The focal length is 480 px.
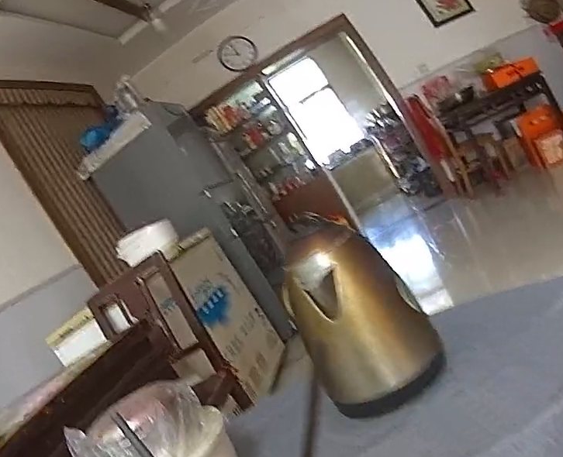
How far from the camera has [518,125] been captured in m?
3.69

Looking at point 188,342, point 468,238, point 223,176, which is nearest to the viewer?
point 188,342

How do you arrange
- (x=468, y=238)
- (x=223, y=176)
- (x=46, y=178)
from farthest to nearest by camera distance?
(x=223, y=176)
(x=468, y=238)
(x=46, y=178)

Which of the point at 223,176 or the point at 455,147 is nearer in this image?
the point at 223,176

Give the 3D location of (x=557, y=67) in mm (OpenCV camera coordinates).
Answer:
(2640, -1747, 3914)

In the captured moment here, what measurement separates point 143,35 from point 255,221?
2.04m

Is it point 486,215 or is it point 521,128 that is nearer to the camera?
point 486,215

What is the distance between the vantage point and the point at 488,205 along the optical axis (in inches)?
136.16

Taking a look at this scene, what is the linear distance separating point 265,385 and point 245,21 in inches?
139.29

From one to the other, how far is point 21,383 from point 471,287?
213.9cm

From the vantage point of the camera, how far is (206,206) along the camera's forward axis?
294.9 cm

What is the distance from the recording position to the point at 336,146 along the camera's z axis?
4791 millimetres

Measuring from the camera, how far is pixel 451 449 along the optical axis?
14.91 inches

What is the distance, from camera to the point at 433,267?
2838 millimetres

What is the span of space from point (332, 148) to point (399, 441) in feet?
14.77

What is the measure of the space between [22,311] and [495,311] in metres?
2.01

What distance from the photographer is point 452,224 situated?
352.0 cm

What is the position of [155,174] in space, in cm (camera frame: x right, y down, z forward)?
(-78.4, -36.5, 296.8)

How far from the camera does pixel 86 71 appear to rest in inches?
150.96

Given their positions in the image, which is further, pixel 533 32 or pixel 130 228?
pixel 533 32

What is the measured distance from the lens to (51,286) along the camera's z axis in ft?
7.22

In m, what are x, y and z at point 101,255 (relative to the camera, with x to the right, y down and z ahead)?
(-1.058, 0.132, 2.687)

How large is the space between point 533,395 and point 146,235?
2.18 metres
